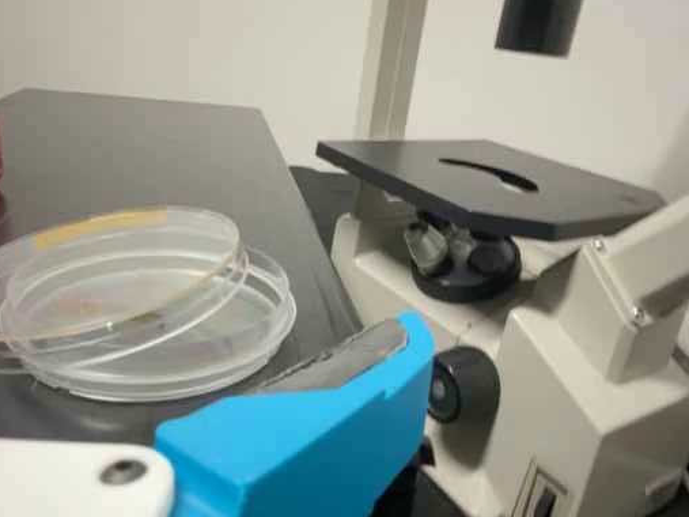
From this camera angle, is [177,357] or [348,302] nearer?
[177,357]

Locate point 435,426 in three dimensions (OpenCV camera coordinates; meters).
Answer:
(0.059, 0.108, 0.383)

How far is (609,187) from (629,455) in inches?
6.87

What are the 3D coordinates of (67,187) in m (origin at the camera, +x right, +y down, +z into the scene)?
(-0.160, -0.041, 0.343)

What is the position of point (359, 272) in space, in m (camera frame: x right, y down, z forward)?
(0.012, 0.011, 0.460)

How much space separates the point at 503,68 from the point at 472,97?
0.081 meters

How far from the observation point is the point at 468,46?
2.979 feet

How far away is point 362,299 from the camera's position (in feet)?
1.502

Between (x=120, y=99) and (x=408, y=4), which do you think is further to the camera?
(x=120, y=99)

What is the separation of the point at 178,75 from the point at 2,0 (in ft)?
0.976

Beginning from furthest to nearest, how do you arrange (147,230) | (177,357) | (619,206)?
(619,206)
(147,230)
(177,357)

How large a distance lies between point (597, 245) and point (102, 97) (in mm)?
511

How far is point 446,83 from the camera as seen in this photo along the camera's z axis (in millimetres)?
943

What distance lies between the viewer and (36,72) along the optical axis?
103.7 cm

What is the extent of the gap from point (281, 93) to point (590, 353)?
0.879m

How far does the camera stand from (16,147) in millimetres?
406

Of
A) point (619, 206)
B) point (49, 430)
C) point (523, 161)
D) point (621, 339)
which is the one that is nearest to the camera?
point (49, 430)

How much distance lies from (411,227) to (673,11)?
0.373 m

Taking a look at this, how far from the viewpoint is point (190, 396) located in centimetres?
17.9

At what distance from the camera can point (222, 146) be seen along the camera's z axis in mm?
478

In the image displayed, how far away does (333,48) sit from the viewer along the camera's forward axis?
106.8cm

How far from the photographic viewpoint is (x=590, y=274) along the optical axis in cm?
32.4

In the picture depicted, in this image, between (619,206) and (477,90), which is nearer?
(619,206)
